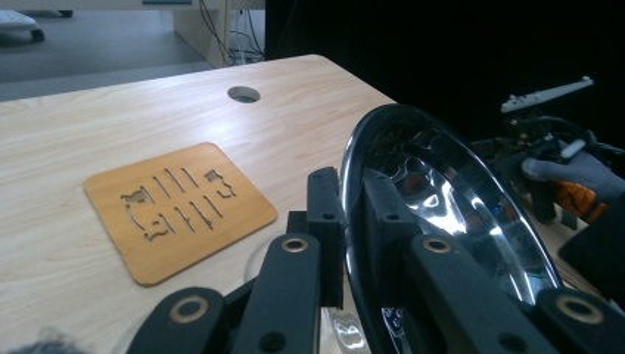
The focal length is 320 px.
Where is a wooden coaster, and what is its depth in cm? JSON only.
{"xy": [179, 204], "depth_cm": 31.1}
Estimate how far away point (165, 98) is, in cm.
43.8
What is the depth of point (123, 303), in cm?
23.7
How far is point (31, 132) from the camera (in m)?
0.34
